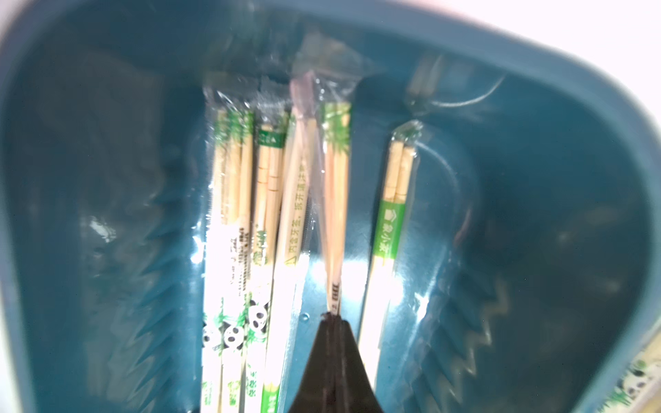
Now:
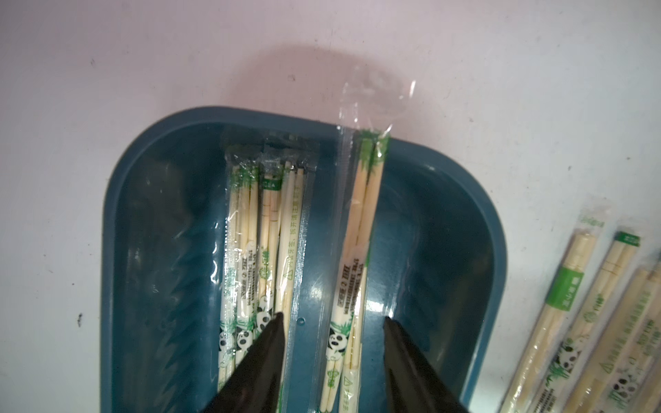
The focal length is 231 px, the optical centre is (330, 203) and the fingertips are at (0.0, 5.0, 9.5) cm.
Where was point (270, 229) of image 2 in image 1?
[268, 202]
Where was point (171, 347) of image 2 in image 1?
[146, 338]
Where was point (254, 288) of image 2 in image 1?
[246, 277]
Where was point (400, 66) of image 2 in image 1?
out of view
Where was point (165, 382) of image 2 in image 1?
[141, 376]
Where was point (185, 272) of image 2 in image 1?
[159, 250]
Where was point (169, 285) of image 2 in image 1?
[138, 264]
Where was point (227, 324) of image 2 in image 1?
[211, 317]
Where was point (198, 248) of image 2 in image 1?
[174, 220]
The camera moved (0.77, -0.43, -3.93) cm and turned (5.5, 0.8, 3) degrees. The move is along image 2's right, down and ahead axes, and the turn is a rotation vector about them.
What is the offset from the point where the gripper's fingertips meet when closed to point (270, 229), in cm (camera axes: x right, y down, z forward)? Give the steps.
In image 1: (268, 202)
Lens distortion: small
With the camera's turn undone = (268, 202) rotated by (-5.5, -0.8, -3) degrees = (265, 228)
Shift in x = 265 − 270 = -5 px, too small to triangulate
Depth ≈ 14.5 cm
Right of the camera = (x − centre x) × depth / focal length = (270 − 330) × 14.5 / 231 = -3.8 cm
Down from the camera = (y − centre y) × depth / focal length = (229 − 203) × 14.5 / 231 = 1.6 cm
Offset = (right, down, depth) − fingertips = (-3.8, 1.6, 14.5) − (0.0, 5.0, 9.5) = (-3.8, -3.4, 5.0) cm
Between the fingers? no
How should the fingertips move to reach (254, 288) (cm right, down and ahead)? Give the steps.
In image 1: (246, 277)
Lens distortion: small, but non-square pixels can throw off triangulation
Depth ≈ 15.5 cm
Right of the camera ≈ -5.1 cm
Down from the camera ≈ 5.4 cm
Offset = (right, down, depth) − fingertips = (-5.1, 5.4, 15.5) − (0.0, 5.0, 9.5) = (-5.1, 0.4, 6.0) cm
Between the fingers? no
